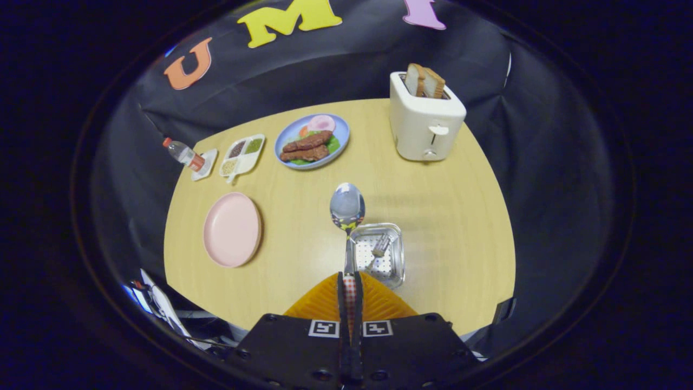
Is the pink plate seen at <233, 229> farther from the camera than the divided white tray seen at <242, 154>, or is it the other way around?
That would be the divided white tray.
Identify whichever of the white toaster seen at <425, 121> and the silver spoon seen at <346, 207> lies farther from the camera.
The white toaster is farther.
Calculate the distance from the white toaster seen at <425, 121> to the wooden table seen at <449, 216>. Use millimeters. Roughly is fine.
It comes to 223 millimeters.
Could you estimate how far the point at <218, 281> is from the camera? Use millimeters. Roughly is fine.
I'd estimate 308 millimeters.
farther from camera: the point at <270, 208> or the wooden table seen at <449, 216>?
It would be the point at <270, 208>.
